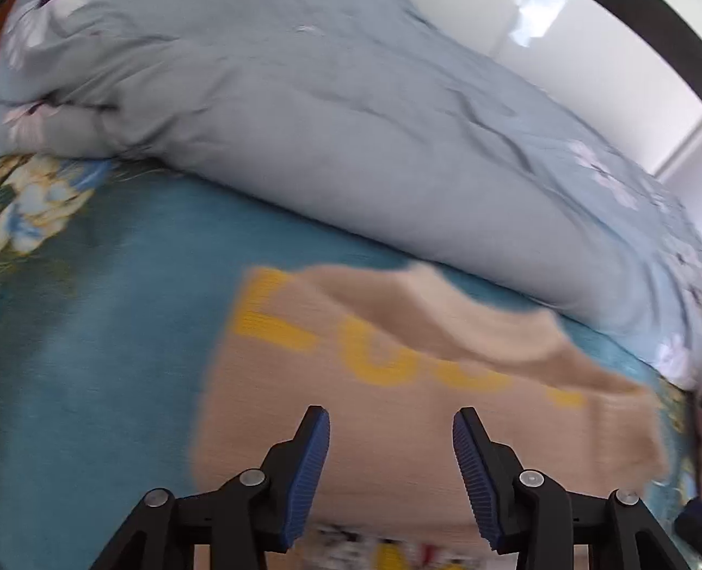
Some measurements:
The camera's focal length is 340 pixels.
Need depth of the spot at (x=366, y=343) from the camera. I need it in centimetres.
20.4 cm

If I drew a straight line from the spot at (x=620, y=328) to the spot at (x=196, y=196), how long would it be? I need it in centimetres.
45.7 cm

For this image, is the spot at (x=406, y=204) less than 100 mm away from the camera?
No

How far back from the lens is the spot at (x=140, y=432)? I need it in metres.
0.168 m

